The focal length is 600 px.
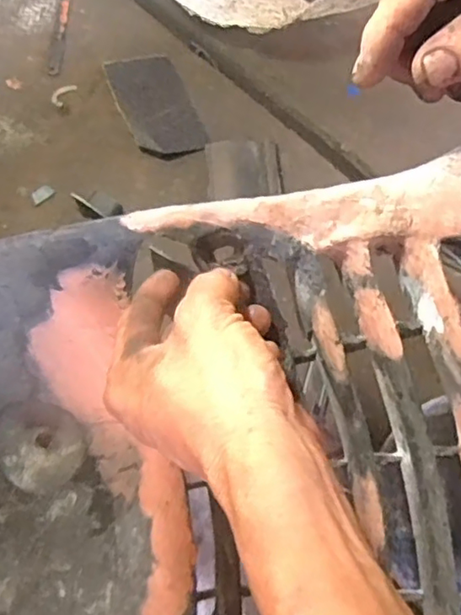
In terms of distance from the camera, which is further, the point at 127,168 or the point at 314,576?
the point at 127,168

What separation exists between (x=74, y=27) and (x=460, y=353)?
51.4 cm

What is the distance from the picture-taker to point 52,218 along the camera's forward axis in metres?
0.526

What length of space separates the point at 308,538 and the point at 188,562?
0.560ft

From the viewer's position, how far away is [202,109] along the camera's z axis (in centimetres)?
56.3

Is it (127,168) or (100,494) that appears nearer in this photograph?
(100,494)

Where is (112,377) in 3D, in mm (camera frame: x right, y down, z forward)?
(-54, 31, 274)

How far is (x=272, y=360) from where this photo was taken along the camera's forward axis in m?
0.246

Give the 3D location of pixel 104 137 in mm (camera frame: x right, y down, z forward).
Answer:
(-119, -160, 549)

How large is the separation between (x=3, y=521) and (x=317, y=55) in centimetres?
50.4

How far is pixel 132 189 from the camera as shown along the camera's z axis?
534mm

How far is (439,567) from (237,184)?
14.17 inches

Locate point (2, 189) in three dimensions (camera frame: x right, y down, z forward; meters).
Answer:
(-0.205, -0.106, 0.527)

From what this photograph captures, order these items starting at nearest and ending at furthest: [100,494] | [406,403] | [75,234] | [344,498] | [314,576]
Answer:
[314,576] → [344,498] → [406,403] → [75,234] → [100,494]

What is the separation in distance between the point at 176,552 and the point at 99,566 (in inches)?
2.28

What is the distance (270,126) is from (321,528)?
429 mm

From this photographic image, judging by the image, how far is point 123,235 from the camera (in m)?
0.322

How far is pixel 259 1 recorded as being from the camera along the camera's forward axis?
0.594 meters

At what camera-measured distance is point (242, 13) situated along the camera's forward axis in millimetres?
572

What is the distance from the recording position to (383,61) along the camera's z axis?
0.816ft

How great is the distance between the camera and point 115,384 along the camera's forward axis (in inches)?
10.57

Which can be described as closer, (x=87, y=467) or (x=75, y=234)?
(x=75, y=234)

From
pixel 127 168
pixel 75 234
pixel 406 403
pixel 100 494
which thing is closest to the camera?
pixel 406 403
